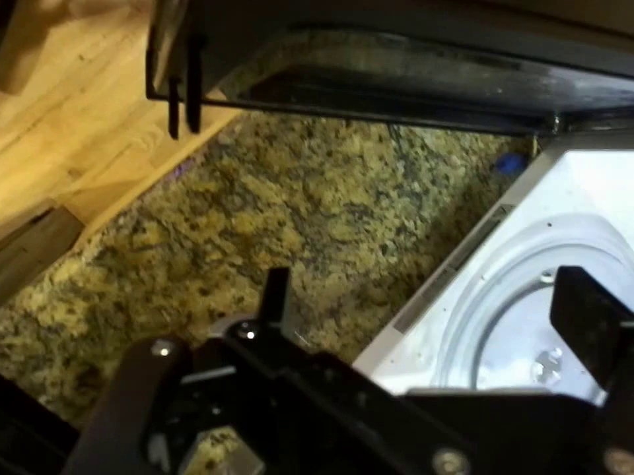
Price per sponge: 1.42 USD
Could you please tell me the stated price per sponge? 1.42 USD
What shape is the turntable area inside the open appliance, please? Round
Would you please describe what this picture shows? A robot gripper is held above a speckled stone surface beside an open appliance that looks like a microwave, with a wooden surface in the upper left.
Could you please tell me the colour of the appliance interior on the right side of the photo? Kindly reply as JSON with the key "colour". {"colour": "white"}
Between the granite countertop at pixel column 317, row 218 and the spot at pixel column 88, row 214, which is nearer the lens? the granite countertop at pixel column 317, row 218
